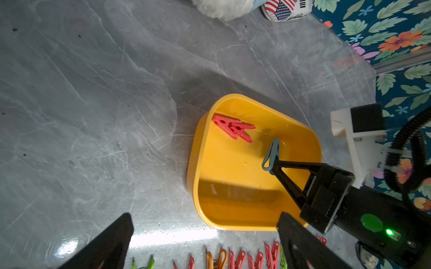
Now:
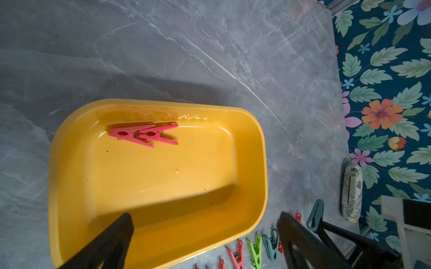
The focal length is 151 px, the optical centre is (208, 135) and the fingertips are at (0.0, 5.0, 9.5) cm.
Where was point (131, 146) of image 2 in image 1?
[222, 133]
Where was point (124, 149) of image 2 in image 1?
[218, 134]
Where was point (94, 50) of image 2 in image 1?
[214, 57]
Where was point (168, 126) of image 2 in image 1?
[248, 126]
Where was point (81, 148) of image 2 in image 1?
[206, 125]
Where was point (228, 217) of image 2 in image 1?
[272, 214]
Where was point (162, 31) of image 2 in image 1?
[256, 54]
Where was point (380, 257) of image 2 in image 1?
out of view
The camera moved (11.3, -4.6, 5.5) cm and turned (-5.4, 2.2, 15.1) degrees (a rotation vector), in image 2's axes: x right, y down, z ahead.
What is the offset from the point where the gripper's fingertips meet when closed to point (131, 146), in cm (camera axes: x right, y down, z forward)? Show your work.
Match in image 1: (222, 133)
Lens distortion: small
Corrected for the turn = (222, 133) rotated by (5.4, -2.2, -15.1) degrees = (213, 116)
Parallax in x = 213 - 131 = 82 px
Pixels from centre = 213 - 208 = 5 px
Depth = (focal length × move right - pixels from centre × move ahead) / parallax = (151 × 11.3 - 5 × 5.5) / 82 = (1706.3 - 27.5) / 82 = 1678.8 / 82 = 20.5 cm
Right of the camera = (x - centre x) × depth / focal length = (131 - 208) × 20.5 / 151 = -10.5 cm
Down from the camera = (y - centre y) × depth / focal length = (146 - 135) × 20.5 / 151 = 1.5 cm
Offset = (right, down, depth) - fingertips = (-10.5, 1.5, 20.5) - (0.0, 5.0, 9.5) = (-10.5, -3.5, 11.0) cm
Would the fingertips close on that exact spot? no
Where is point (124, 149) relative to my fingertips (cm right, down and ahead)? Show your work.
Match in image 1: (218, 134)
Lens distortion: small
Corrected for the turn = (218, 134) rotated by (5.4, -2.2, -15.1) degrees = (210, 118)
Parallax in x = 210 - 124 = 86 px
Pixels from centre = 210 - 208 = 2 px
Depth = (focal length × move right - pixels from centre × move ahead) / parallax = (151 × 11.3 - 2 × 5.5) / 86 = (1706.3 - 11) / 86 = 1695.3 / 86 = 19.7 cm
Right of the camera = (x - centre x) × depth / focal length = (124 - 208) × 19.7 / 151 = -11.0 cm
Down from the camera = (y - centre y) × depth / focal length = (149 - 135) × 19.7 / 151 = 1.8 cm
Offset = (right, down, depth) - fingertips = (-11.0, 1.8, 19.7) - (0.0, 5.0, 9.5) = (-11.0, -3.2, 10.2) cm
Would the fingertips close on that exact spot? no
